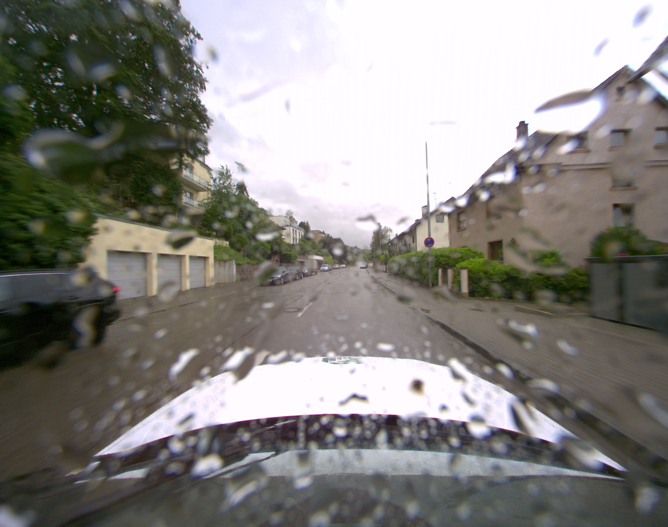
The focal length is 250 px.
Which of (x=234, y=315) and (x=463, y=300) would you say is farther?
(x=463, y=300)

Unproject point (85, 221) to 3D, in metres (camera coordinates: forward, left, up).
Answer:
(8.47, 8.57, 1.37)

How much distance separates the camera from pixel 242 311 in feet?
27.9

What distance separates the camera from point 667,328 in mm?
4351

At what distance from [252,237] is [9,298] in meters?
35.4

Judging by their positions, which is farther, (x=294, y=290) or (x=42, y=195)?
(x=294, y=290)

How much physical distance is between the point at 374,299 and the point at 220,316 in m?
5.77

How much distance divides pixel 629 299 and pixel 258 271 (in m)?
28.9

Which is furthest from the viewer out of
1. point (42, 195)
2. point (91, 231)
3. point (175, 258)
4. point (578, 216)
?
point (175, 258)

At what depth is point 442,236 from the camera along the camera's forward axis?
1519 inches

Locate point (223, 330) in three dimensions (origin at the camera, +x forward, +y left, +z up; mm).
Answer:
(6211, 2872, -1682)

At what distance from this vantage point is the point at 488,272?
1051 centimetres

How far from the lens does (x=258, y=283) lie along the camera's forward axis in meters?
22.6

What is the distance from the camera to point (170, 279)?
15266 millimetres

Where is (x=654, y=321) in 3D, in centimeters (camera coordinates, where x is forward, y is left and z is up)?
(459, -580, -108)

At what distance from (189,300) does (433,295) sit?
1195 centimetres

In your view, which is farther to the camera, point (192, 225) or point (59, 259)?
point (192, 225)

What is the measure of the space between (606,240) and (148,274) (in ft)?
73.1

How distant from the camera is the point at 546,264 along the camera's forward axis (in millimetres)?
10501

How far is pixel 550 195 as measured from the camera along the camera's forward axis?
1315cm

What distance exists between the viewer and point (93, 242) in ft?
32.6

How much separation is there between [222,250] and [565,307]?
86.2 feet

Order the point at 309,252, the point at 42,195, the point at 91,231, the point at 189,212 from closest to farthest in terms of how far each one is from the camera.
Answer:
the point at 42,195 → the point at 91,231 → the point at 189,212 → the point at 309,252
